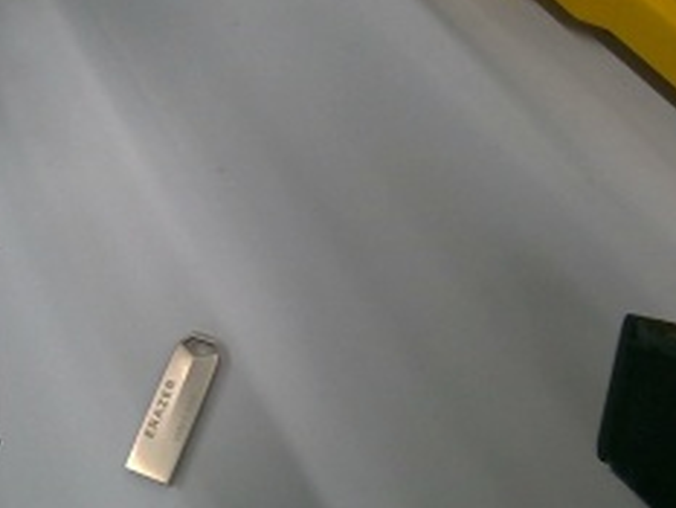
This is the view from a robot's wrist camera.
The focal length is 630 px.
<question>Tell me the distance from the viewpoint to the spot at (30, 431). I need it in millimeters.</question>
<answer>It's about 155 millimeters away.</answer>
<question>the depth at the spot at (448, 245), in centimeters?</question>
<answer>18 centimeters, roughly.</answer>
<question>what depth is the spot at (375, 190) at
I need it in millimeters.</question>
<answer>Estimated at 188 millimeters.</answer>
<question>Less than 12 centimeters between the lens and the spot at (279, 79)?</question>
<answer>no</answer>
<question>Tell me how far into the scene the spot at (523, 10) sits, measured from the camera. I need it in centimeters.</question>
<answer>It's 21 centimeters away.</answer>
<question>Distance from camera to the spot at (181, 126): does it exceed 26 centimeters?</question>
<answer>no</answer>
